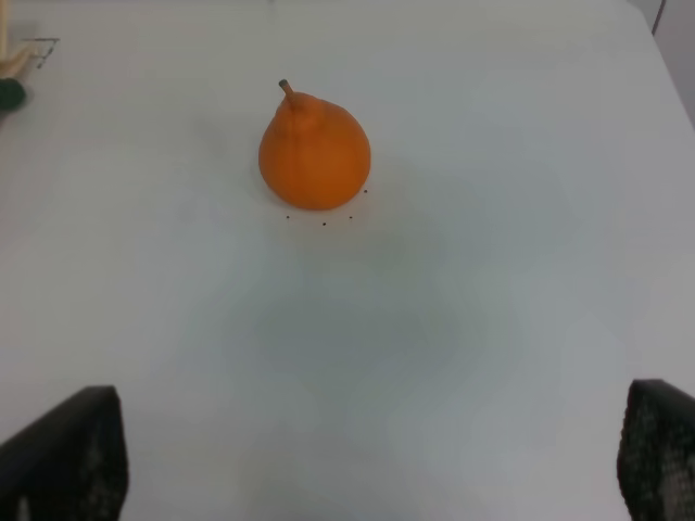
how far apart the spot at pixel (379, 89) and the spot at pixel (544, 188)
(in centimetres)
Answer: ~18.3 cm
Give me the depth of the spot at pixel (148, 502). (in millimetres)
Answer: ~365 mm
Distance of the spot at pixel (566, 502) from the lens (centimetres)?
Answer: ~35.6 cm
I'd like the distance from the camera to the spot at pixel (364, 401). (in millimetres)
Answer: ~399 mm
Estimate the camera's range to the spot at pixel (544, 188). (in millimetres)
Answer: ~509 mm
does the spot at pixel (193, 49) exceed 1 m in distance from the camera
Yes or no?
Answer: no
